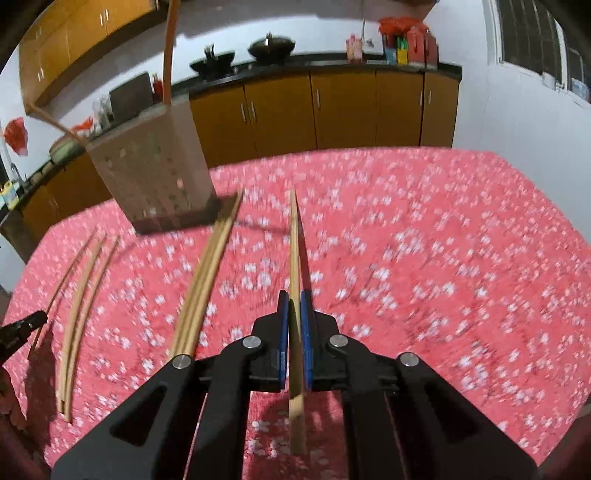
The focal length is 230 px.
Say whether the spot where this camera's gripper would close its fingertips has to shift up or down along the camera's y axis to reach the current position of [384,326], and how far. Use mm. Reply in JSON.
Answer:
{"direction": "down", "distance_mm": 25}

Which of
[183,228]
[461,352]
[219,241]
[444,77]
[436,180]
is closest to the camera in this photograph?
[461,352]

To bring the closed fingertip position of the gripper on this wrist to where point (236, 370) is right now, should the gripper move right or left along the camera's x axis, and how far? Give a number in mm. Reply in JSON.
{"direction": "left", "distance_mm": 19}

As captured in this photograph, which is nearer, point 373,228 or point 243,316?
point 243,316

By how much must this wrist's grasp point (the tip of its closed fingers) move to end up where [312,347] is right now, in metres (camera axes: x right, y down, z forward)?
(0.005, 0.002, -0.055)

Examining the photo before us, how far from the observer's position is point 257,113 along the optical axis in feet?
3.77

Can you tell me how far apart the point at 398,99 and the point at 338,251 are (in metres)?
1.47

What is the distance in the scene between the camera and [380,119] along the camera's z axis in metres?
1.26

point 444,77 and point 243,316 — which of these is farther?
point 444,77

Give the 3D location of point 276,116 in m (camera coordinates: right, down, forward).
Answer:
(-0.108, -0.713, 1.181)

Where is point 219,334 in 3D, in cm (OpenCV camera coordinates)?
(-5.7, 7.1, 15.4)

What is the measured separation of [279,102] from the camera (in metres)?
1.12

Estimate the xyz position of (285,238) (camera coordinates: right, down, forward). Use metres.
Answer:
(-0.009, -0.001, 0.222)

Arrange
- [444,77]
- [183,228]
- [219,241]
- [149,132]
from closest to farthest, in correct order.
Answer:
[149,132]
[219,241]
[183,228]
[444,77]

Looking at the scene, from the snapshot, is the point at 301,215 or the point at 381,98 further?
the point at 381,98

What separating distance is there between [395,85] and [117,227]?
5.097ft

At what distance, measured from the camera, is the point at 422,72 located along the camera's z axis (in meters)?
1.02

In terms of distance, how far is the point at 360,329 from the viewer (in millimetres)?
146

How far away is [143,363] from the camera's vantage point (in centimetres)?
13.5

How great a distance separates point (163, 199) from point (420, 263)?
273mm

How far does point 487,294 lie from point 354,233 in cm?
14.3

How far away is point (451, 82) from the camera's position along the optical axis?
1.05 m

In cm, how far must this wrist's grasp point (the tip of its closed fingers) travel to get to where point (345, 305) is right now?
5.1

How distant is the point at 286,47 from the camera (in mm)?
1047

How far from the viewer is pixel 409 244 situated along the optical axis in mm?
197

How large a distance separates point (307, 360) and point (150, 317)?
0.554ft

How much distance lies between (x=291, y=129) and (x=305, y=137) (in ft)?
0.34
